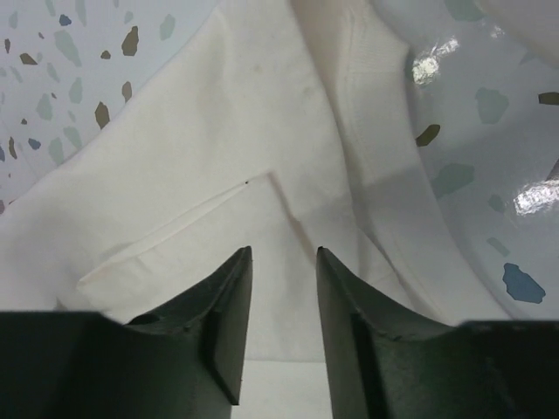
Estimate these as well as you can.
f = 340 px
Input: Depth to the surface at (242, 66), please. I need it in inches. Don't use digits.
Output: seven inches
Input: Next, the distance between the surface at (490, 326) and the surface at (389, 147). I need it in inches. Don't use digits.
Output: five inches
Input: I'd like to know which is nearer the camera: the surface at (389, 147) or the surface at (283, 366).
Output: the surface at (389, 147)
Input: Depth estimate for the surface at (148, 111), please. I need it in inches. Don't use digits.
Output: eight inches
